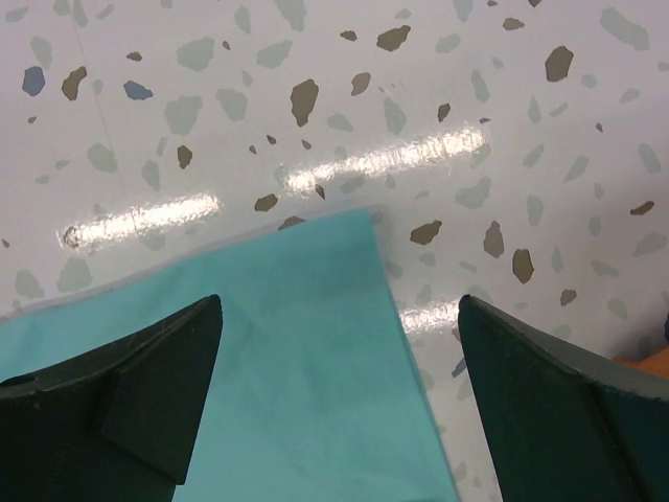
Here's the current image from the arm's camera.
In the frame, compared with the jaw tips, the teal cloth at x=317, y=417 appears lower.
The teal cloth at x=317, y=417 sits 133 millimeters from the gripper's fingertips.
